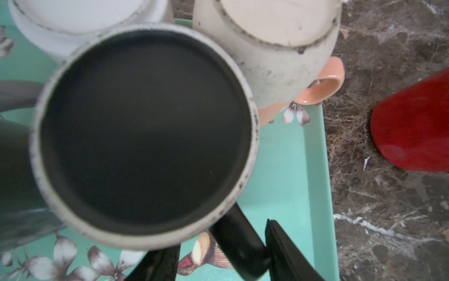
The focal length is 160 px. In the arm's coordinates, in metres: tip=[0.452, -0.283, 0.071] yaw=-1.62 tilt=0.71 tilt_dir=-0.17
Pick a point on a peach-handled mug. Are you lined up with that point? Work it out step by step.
Peach-handled mug: pixel (278, 37)
Going straight down, the gripper lands at: (221, 231)
Gap right in the picture ~ 0.022 m
Gap up in the picture ~ 0.088 m
Picture right, in the arm's axes = (cos(yaw), sin(yaw)) = (cos(-1.62), sin(-1.62)) = (-0.049, -0.999)
Picture up, in the arm's axes = (-sin(yaw), cos(yaw)) = (0.999, -0.049)
Move = gap right * picture right + gap up * picture up = 0.022 * (-0.049, -0.999) + 0.088 * (0.999, -0.049) = (0.087, -0.026) m
Goal = tip + move = (0.452, -0.283) + (0.087, -0.026) = (0.539, -0.309) m
Length of the move = sqrt(0.087**2 + (-0.026)**2) = 0.091 m
Lined up (within 0.02 m)? 0.091 >= 0.02, so no
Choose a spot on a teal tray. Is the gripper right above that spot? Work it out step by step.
Teal tray: pixel (286, 194)
Going straight down, the gripper lands at: (221, 231)
Gap right in the picture ~ 0.070 m
Gap up in the picture ~ 0.015 m
Picture right, in the arm's axes = (cos(yaw), sin(yaw)) = (cos(-1.62), sin(-1.62)) = (-0.049, -0.999)
Picture up, in the arm's axes = (-sin(yaw), cos(yaw)) = (0.999, -0.049)
Move = gap right * picture right + gap up * picture up = 0.070 * (-0.049, -0.999) + 0.015 * (0.999, -0.049) = (0.012, -0.071) m
Goal = tip + move = (0.452, -0.283) + (0.012, -0.071) = (0.464, -0.354) m
Length of the move = sqrt(0.012**2 + (-0.071)**2) = 0.072 m
Lined up (within 0.02 m)? 0.072 >= 0.02, so no
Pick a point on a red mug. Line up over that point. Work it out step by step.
Red mug: pixel (406, 138)
Going straight down, the gripper lands at: (221, 231)
Gap right in the picture ~ 0.180 m
Gap up in the picture ~ 0.065 m
Picture right, in the arm's axes = (cos(yaw), sin(yaw)) = (cos(-1.62), sin(-1.62)) = (-0.049, -0.999)
Picture up, in the arm's axes = (-sin(yaw), cos(yaw)) = (0.999, -0.049)
Move = gap right * picture right + gap up * picture up = 0.180 * (-0.049, -0.999) + 0.065 * (0.999, -0.049) = (0.056, -0.183) m
Goal = tip + move = (0.452, -0.283) + (0.056, -0.183) = (0.508, -0.466) m
Length of the move = sqrt(0.056**2 + (-0.183)**2) = 0.191 m
Lined up before moving (within 0.02 m)? 0.191 >= 0.02, so no
